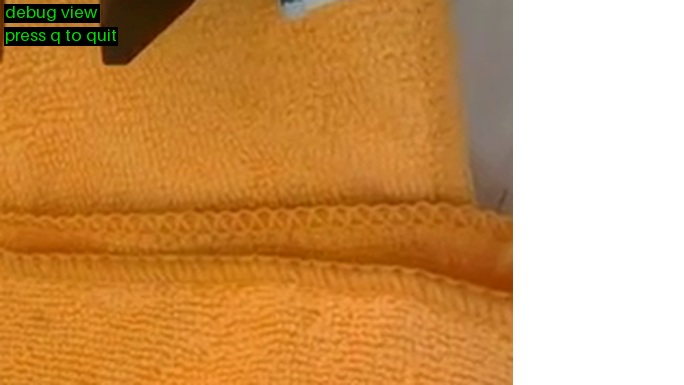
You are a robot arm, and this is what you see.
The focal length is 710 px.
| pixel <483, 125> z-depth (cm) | 13 |
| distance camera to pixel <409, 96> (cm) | 13 |
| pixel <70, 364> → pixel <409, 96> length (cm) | 8 |
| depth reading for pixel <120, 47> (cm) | 9 |
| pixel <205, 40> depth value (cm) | 12 |
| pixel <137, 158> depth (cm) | 13 |
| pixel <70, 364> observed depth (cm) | 14 |
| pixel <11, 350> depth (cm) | 14 |
